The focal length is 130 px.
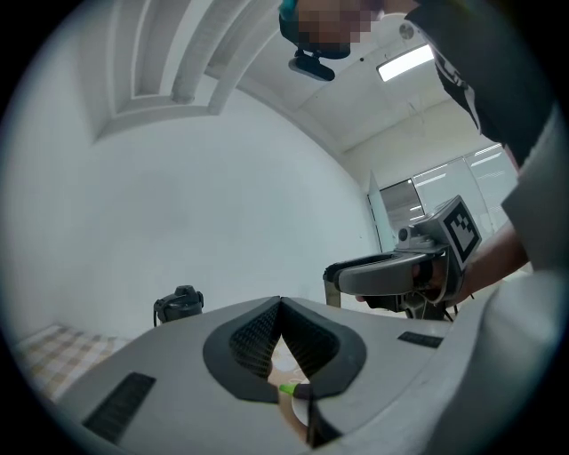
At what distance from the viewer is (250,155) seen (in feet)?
2.433

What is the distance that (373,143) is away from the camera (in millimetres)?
2486

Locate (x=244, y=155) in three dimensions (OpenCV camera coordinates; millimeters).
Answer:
(-235, -425, 718)

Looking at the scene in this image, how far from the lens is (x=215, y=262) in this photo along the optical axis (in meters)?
0.482

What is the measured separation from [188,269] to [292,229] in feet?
1.915

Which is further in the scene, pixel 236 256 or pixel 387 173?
pixel 387 173

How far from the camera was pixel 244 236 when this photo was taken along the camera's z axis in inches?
23.37

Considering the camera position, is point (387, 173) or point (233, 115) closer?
point (233, 115)

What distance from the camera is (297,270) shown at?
75.4 centimetres

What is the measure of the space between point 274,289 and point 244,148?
2.654 ft

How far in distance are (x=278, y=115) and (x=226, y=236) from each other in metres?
1.302

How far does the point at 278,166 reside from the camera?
0.890 m

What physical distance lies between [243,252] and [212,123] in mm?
755

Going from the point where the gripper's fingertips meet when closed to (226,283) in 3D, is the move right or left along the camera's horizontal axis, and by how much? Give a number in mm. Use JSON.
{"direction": "left", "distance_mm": 241}

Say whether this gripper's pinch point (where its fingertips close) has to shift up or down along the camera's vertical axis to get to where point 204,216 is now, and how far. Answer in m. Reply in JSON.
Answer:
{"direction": "up", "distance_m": 0.097}

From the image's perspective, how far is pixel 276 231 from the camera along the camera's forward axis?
0.727m

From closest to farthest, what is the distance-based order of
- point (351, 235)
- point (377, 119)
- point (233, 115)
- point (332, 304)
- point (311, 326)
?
1. point (311, 326)
2. point (332, 304)
3. point (233, 115)
4. point (351, 235)
5. point (377, 119)

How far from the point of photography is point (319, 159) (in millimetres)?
1410

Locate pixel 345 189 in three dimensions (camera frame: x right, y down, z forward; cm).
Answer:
(82.8, -51.3, 171.3)

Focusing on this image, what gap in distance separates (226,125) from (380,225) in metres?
2.527

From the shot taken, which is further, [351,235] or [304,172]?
[351,235]

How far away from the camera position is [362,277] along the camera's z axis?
115mm

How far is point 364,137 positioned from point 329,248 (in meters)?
3.036

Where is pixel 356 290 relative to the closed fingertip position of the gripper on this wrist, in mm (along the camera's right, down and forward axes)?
(62, 9, 6)

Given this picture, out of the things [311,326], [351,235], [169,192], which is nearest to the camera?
[311,326]

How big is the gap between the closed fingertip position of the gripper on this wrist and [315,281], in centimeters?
80.3

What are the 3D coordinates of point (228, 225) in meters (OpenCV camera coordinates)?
(-0.244, -0.008, 0.560)
